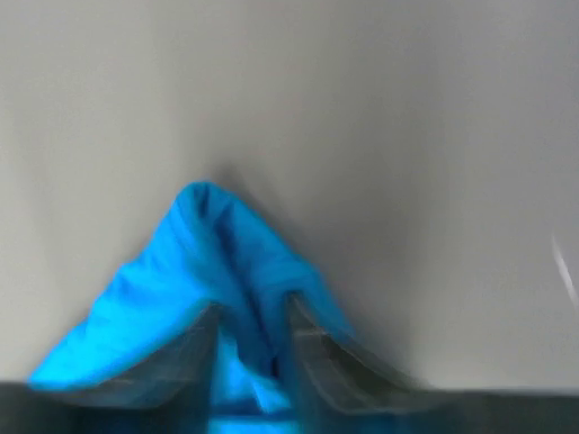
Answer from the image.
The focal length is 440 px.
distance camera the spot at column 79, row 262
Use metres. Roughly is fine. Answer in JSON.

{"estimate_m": 0.17}

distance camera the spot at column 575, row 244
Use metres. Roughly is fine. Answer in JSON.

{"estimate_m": 0.12}

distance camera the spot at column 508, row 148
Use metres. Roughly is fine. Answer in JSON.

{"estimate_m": 0.12}

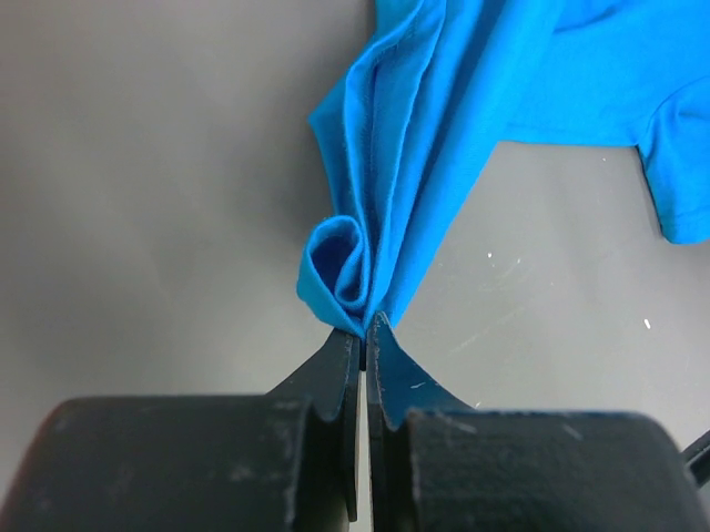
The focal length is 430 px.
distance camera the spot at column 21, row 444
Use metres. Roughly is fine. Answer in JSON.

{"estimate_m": 0.19}

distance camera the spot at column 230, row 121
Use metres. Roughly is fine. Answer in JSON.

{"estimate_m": 0.20}

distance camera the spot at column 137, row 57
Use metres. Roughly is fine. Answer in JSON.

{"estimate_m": 0.19}

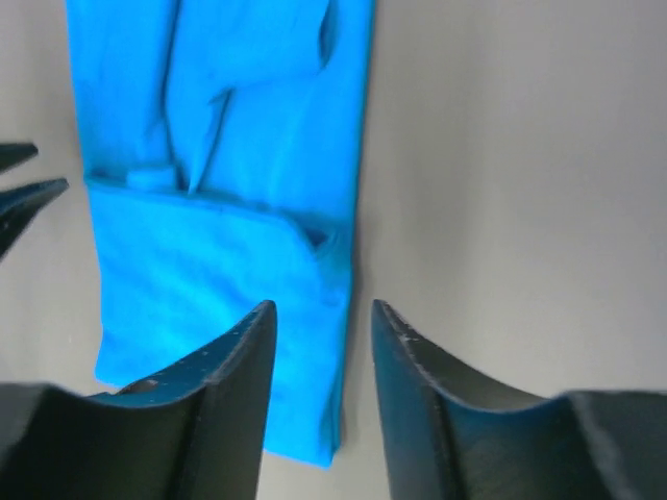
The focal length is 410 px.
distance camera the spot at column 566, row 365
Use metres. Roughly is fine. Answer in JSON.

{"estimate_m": 0.21}

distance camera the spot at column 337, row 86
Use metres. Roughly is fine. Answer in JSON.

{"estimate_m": 0.22}

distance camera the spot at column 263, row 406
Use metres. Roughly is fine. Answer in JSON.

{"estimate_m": 0.11}

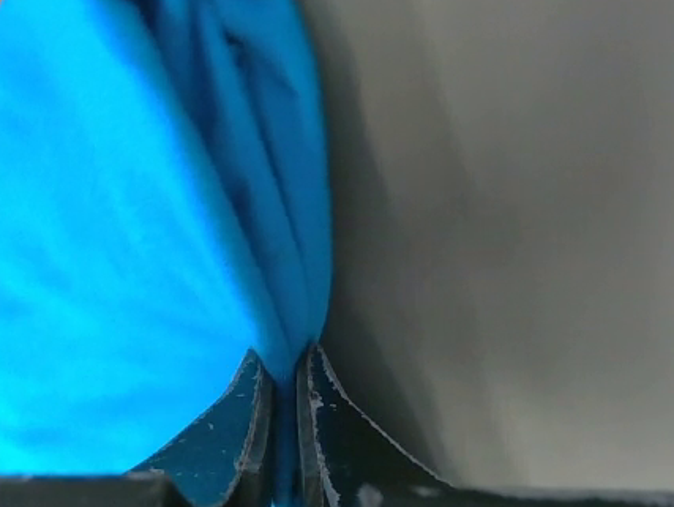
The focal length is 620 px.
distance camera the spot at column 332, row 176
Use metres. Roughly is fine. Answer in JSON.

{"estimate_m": 0.14}

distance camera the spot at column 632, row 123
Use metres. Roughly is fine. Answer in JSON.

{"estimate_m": 0.11}

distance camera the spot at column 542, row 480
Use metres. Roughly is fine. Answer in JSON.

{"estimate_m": 0.14}

